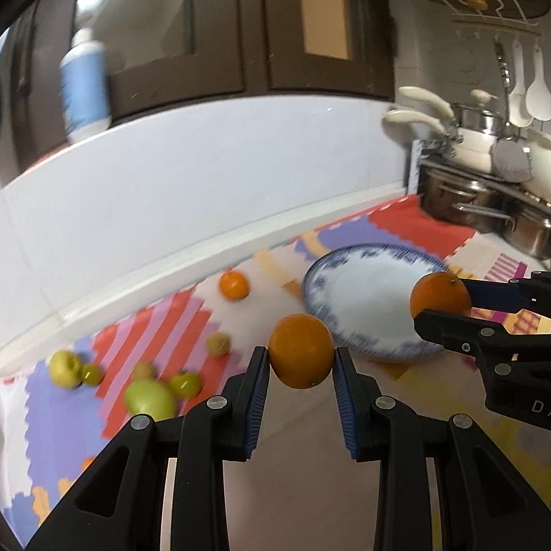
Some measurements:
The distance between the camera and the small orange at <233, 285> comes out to 31.7 centimeters.
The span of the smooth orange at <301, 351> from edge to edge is 2.9 centimeters.
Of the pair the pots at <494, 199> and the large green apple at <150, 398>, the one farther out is the pots.
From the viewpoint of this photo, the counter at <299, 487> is 15.5 centimeters away.
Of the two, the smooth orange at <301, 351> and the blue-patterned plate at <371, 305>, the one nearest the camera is the smooth orange.
